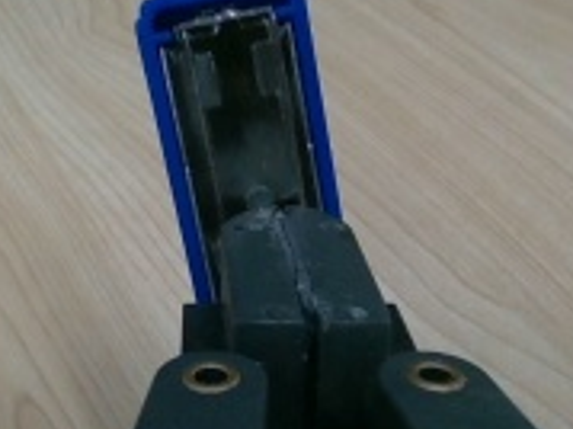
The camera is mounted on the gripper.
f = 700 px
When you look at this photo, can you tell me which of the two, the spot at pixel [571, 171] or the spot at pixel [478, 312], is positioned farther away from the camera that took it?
I think the spot at pixel [571, 171].
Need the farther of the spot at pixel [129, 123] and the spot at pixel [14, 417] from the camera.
The spot at pixel [129, 123] is further.
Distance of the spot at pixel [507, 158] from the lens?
It's about 249 millimetres away.
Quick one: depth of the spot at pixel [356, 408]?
I'd say 78 millimetres.
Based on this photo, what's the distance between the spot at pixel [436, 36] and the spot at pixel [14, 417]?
That's roughly 225 millimetres.
